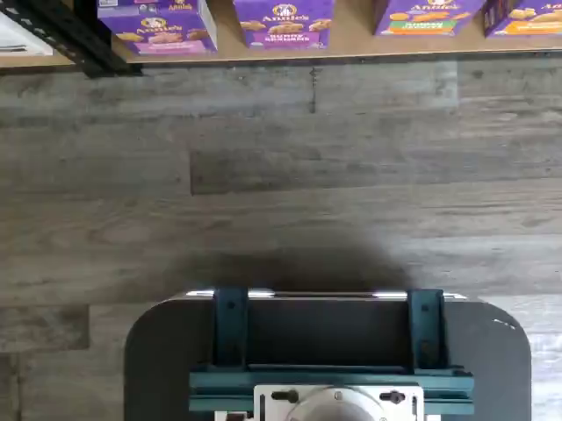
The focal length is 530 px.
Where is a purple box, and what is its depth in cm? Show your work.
Position in the image: (416, 17)
Endpoints: (381, 17), (472, 17)
Apparent size = 472 − 381 = 91 px
True size ≈ 14.1 cm
Depth = focal length × true size ÷ apparent size = 530 × 14.1 ÷ 91 = 82.1 cm
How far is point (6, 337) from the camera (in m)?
1.004
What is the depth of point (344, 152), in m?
0.990
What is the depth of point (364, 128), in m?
0.990
